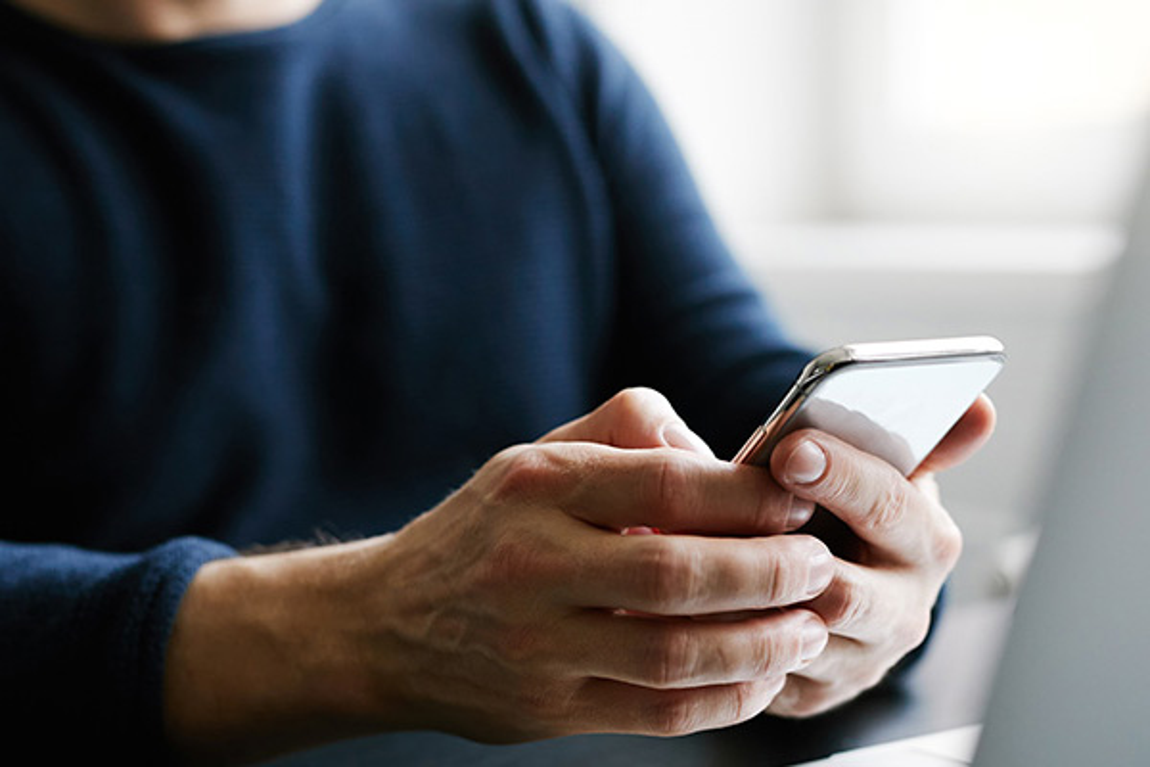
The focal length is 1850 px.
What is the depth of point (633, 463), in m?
0.578
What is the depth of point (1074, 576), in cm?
41.4
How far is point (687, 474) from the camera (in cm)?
57.1
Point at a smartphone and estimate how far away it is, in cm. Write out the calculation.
Position in the image: (884, 397)
Edge pixels: (735, 457), (1005, 361)
Apparent size = sqrt((1005 - 735)**2 + (457 - 361)**2) = 287 px
Actual size ~ 8.8 cm
Distance from the camera = focal length * actual size / apparent size = 1850 * 8.8 / 287 = 56.7 cm
